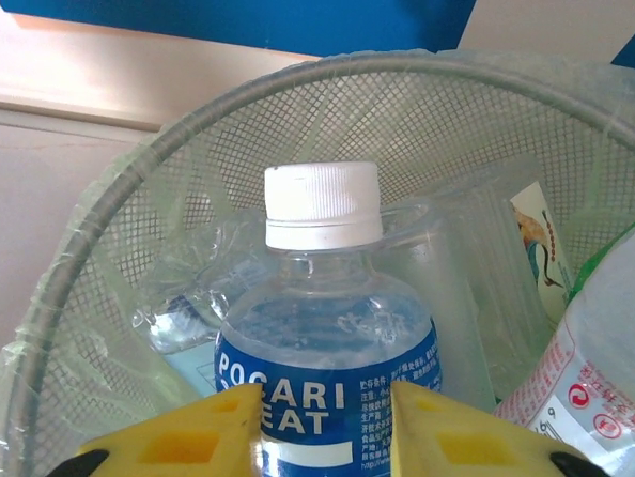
[request] How far forward is the bin at x=110, y=182, measured from the fingertips along where the gripper points? (in meters) Answer in JSON.
[reply] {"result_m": 0.078}
[request] What's the fingertip-to-target distance if the target is the pocari bottle at x=322, y=321? (in meters) Answer in JSON.
[reply] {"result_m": 0.019}
[request] What direction, left or right, puts the gripper in line with the bin at x=110, y=182? Answer in JSON.
[reply] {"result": "left"}
